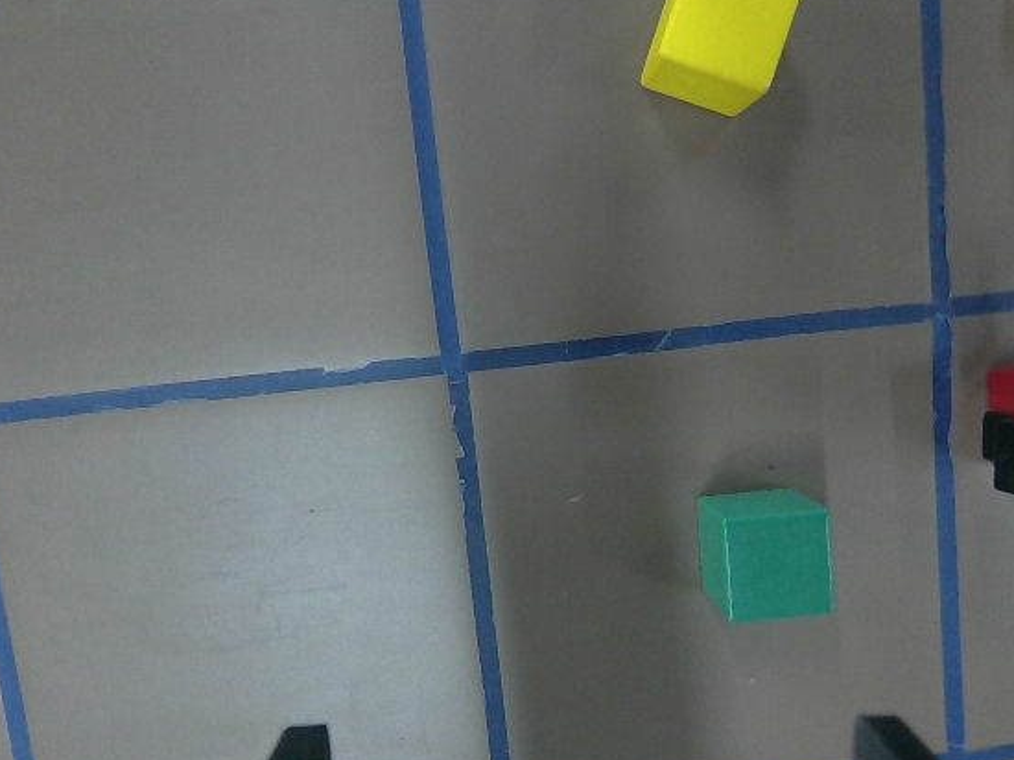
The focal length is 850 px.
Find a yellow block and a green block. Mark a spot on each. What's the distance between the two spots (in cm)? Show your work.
Yellow block: at (721, 43), depth: about 35.4 cm
Green block: at (764, 554), depth: about 38.1 cm
Gap in the image plane: about 21.7 cm
Depth gap = 38.1 - 35.4 = 2.7 cm
Total distance = sqrt(gap in the image plane^2 + depth gap^2) = sqrt(21.7^2 + 2.7^2) = 21.9 cm
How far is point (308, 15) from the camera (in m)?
0.391
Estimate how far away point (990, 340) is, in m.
0.425
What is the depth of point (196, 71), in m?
0.392
